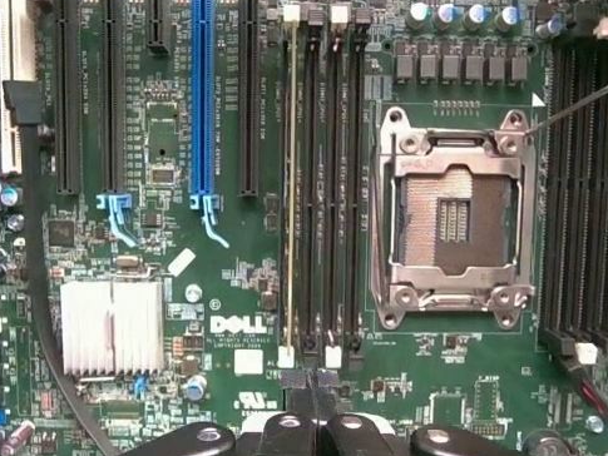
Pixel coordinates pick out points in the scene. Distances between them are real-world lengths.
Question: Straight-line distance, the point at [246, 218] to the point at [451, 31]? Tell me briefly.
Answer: 13 centimetres or so.

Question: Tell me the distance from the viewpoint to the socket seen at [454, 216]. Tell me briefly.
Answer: Depth: 23 centimetres.

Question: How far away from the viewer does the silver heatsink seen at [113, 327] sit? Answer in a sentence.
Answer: It's 22 centimetres away.

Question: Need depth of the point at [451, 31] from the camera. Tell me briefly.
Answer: 23 centimetres.

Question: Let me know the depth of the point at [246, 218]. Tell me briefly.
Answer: Somewhere near 23 centimetres.

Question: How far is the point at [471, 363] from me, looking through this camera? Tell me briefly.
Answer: Somewhere near 24 centimetres.

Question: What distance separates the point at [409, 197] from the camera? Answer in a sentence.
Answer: Its depth is about 23 centimetres.

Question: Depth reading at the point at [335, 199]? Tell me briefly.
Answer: 23 centimetres or so.

